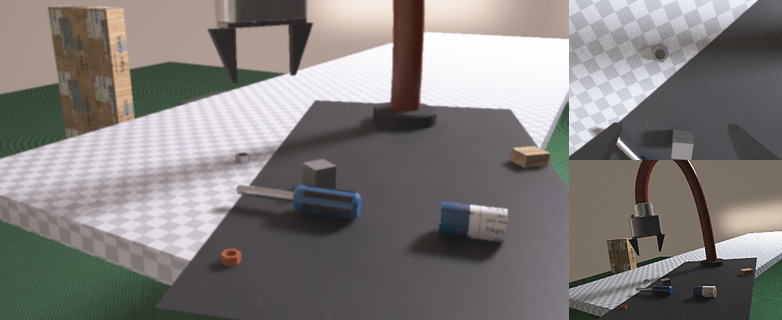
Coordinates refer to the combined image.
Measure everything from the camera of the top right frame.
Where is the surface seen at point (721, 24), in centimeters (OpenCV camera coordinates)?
(4.6, -5.6, 19.5)

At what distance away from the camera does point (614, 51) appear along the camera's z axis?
0.20m

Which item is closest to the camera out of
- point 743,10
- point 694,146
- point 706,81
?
point 743,10

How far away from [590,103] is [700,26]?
154mm

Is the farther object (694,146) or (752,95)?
(694,146)

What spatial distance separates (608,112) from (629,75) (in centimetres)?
5.7

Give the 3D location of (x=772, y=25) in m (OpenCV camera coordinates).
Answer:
(0.098, -0.055, 0.194)

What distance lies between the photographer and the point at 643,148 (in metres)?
0.25

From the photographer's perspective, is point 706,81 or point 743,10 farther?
point 706,81

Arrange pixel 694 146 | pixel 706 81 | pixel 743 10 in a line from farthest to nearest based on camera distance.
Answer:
pixel 694 146 → pixel 706 81 → pixel 743 10

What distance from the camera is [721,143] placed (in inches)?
9.86

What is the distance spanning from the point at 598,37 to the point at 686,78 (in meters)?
0.10

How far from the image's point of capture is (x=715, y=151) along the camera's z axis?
255 mm

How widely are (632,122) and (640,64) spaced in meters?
0.08

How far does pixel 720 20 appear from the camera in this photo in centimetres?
19.3

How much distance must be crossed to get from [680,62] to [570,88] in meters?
0.13

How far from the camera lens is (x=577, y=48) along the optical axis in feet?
0.67

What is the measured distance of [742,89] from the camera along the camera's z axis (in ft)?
0.72

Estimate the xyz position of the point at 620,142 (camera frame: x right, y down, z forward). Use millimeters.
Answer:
(-65, 75, 231)

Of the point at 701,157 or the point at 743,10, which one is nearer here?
the point at 743,10

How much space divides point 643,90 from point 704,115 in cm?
7.9

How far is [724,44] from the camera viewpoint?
0.661 ft

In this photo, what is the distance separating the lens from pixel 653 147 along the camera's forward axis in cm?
25.3
